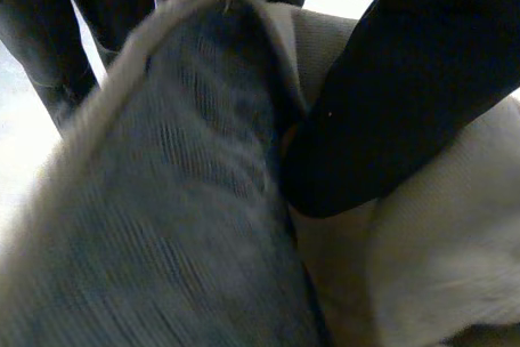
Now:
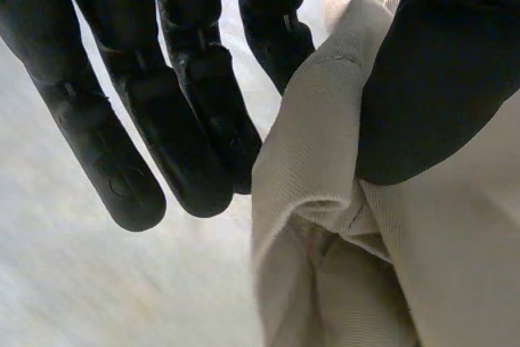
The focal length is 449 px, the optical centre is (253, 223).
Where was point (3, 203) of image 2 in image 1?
out of view
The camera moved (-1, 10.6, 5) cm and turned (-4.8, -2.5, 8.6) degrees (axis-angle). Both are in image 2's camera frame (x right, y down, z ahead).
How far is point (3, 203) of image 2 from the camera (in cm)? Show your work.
Match in image 1: out of view, so can't triangulate
Depth ≈ 72.9 cm
